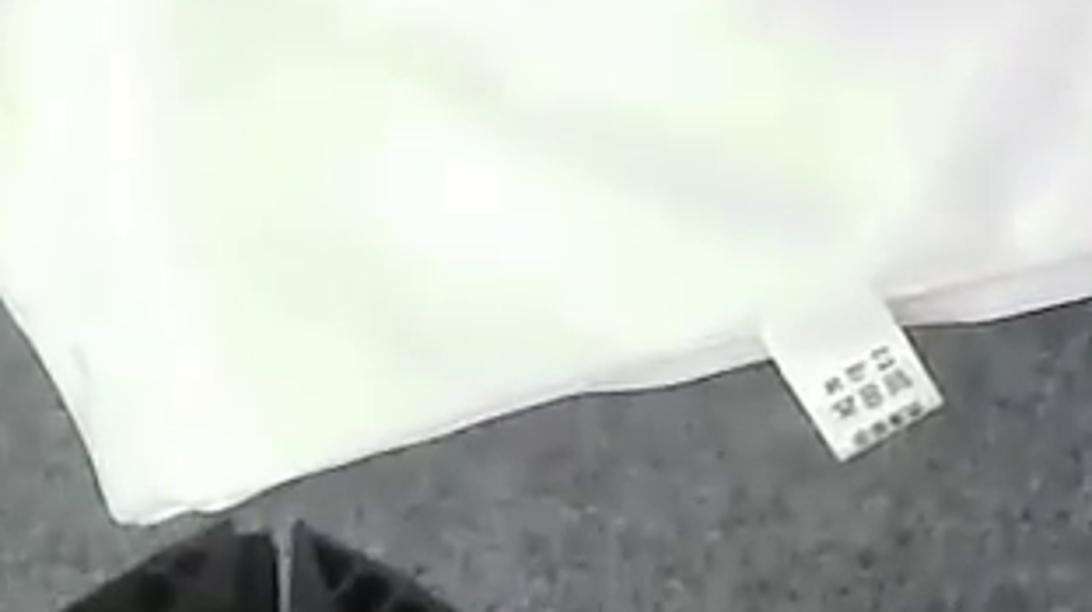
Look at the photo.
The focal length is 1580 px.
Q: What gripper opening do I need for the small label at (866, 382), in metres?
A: The small label at (866, 382): about 0.014 metres.
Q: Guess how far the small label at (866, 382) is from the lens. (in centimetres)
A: 18.2 centimetres.
